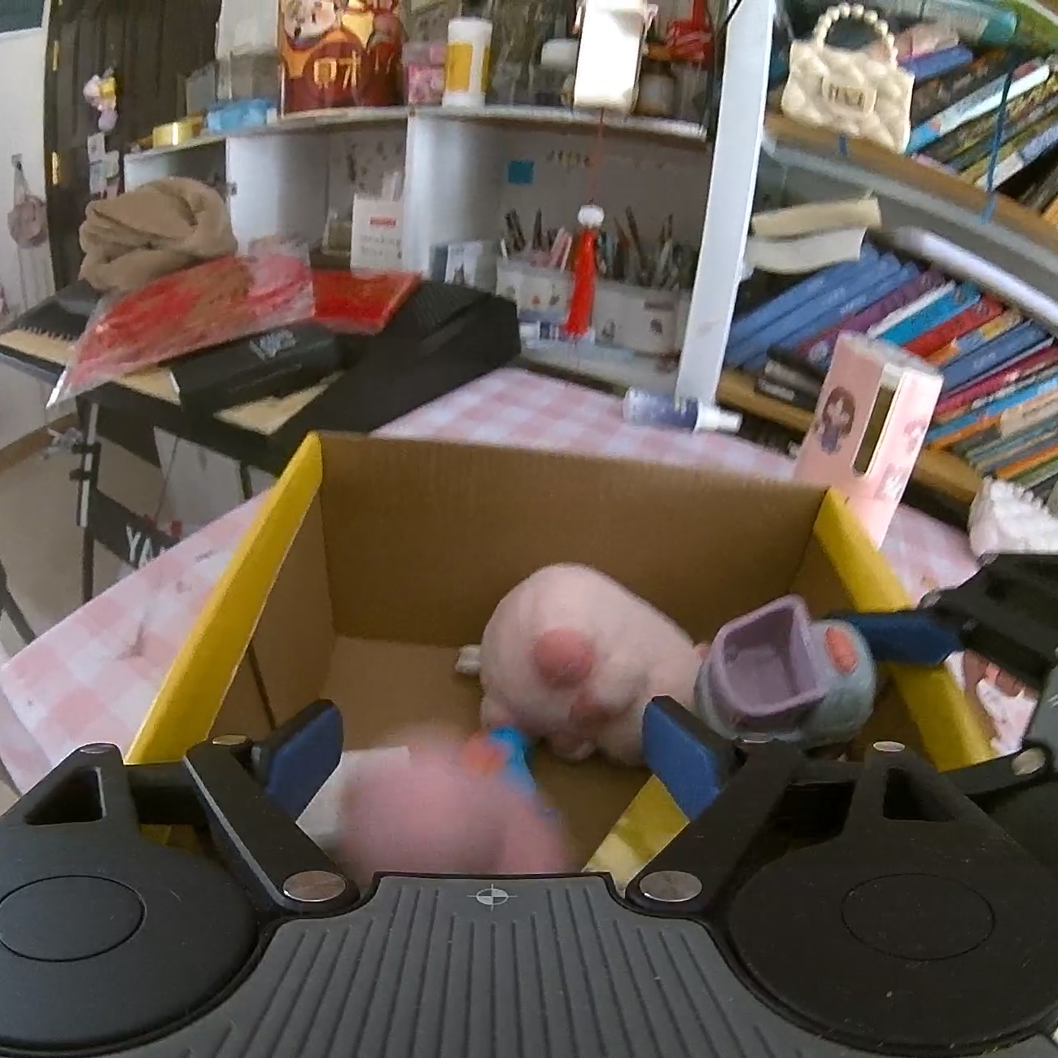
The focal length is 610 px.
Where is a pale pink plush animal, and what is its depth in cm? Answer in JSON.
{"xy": [575, 655], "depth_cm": 21.4}
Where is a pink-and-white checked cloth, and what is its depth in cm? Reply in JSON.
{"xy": [87, 681], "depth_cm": 25.9}
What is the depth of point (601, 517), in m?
0.26
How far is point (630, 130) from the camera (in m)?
0.55
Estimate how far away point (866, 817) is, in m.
0.07
